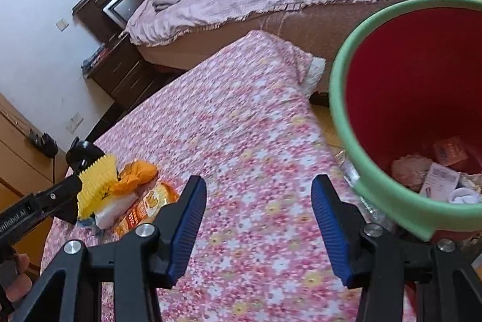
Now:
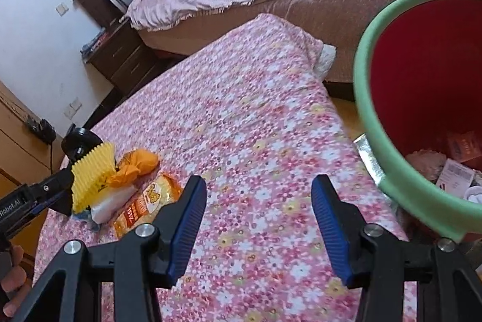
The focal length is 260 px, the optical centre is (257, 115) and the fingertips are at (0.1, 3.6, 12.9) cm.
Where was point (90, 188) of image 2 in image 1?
[94, 196]
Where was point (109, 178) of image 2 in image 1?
[112, 186]
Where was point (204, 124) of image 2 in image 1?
[198, 136]
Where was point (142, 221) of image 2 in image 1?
[142, 222]
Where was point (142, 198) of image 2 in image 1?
[142, 204]
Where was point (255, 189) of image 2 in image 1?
[242, 193]
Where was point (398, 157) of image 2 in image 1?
[367, 162]
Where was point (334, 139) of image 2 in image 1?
[312, 147]
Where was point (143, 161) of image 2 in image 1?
[143, 171]
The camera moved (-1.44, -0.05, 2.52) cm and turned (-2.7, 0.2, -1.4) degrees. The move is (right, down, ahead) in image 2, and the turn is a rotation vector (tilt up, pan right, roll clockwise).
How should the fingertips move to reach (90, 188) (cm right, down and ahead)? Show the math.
Match in image 1: (94, 196)
Lens distortion: too large to triangulate
Depth: about 24.7 cm
Right of the camera: about -19.3 cm
Down from the camera: about 8.5 cm
From the fingertips = (right, down, depth) - fingertips = (-19.3, 8.5, 24.7) - (0.1, 3.6, 12.9) = (-19.4, 4.9, 11.8) cm
Between the fingers? no
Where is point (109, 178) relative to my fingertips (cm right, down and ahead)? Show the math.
Match in image 1: (112, 186)
Lens distortion: too large to triangulate
Depth: about 25.4 cm
Right of the camera: about -16.7 cm
Down from the camera: about 7.1 cm
From the fingertips = (right, down, depth) - fingertips = (-16.7, 7.1, 25.4) - (0.1, 3.6, 12.9) = (-16.8, 3.5, 12.5) cm
Between the fingers? no
